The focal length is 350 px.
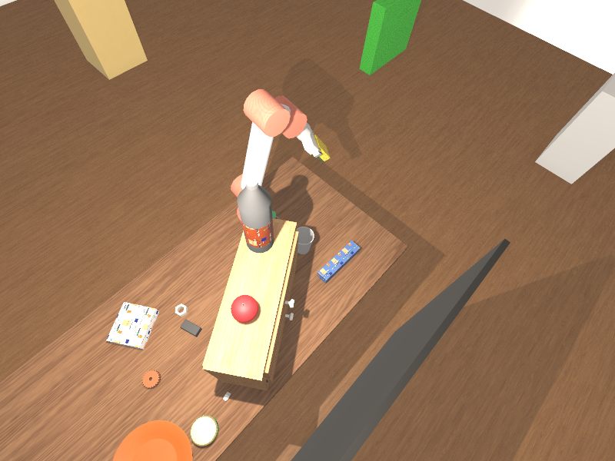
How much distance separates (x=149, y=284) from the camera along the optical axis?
4.476 ft

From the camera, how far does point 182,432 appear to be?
1115mm

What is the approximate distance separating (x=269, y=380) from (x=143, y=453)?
450 millimetres

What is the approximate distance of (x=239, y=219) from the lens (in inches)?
58.80

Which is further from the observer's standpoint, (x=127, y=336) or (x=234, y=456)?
(x=234, y=456)

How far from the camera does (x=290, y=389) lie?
6.738ft

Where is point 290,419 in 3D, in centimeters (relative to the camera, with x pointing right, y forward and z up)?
(-9.7, 198.0, -106.8)

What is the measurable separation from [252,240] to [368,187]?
75.50 inches

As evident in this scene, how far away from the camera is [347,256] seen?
1423 mm

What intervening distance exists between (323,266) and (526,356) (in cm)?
168.6

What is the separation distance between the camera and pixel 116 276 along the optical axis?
232.9 centimetres

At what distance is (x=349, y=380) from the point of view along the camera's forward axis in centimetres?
209.5

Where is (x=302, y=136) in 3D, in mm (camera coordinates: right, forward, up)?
(-19, 1345, 361)

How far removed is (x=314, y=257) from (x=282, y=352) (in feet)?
1.309

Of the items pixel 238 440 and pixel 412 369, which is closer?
pixel 412 369

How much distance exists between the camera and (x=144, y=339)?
123.6 centimetres
